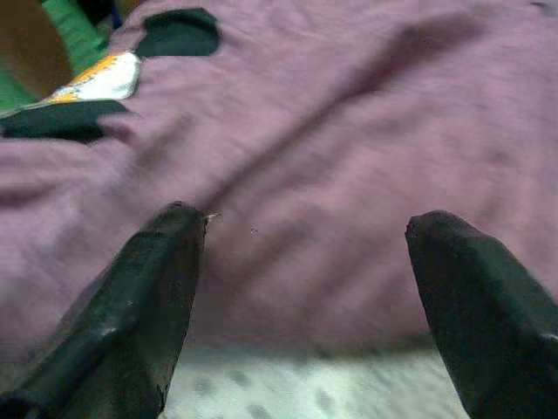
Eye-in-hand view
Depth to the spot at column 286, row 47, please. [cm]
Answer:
28.6
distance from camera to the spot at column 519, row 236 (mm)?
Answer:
129
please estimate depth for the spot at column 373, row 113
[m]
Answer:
0.139
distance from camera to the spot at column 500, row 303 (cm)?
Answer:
6.1
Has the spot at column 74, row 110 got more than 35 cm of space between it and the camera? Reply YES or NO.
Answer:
NO
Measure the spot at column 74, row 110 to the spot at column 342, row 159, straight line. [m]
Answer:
0.200
